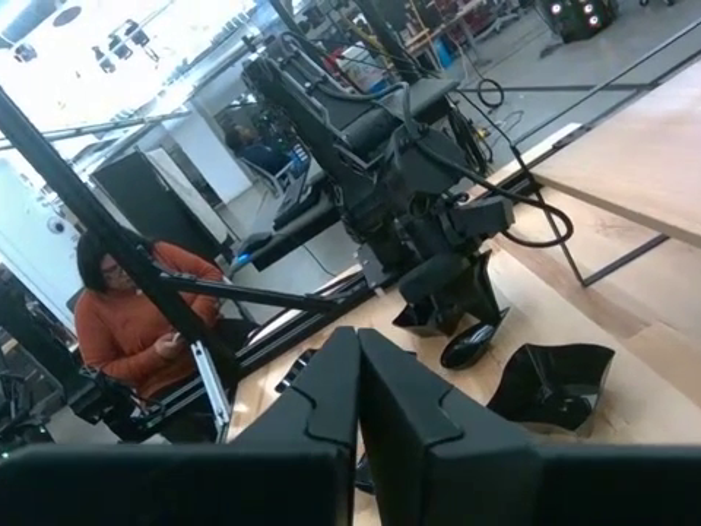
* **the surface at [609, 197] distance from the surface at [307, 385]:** 350 mm
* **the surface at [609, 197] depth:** 359 mm
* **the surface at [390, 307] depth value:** 754 mm
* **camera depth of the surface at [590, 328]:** 482 mm
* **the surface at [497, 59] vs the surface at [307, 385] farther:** the surface at [497, 59]
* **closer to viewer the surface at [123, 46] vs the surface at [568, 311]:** the surface at [568, 311]
